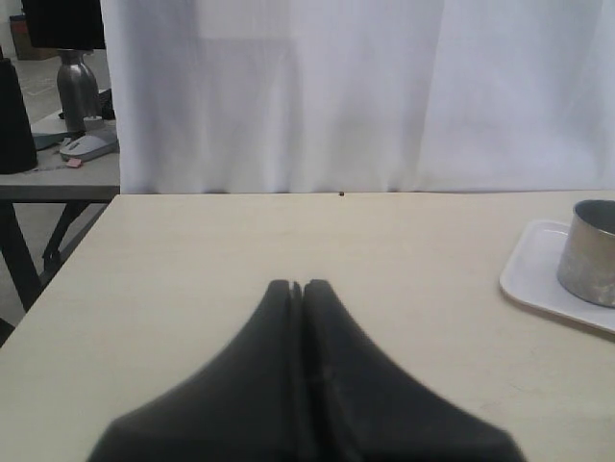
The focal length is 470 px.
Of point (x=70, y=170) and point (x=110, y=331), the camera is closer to point (x=110, y=331).
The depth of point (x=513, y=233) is 23 inches.
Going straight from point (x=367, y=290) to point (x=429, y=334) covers 3 inches.
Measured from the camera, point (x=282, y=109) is 24 inches away.
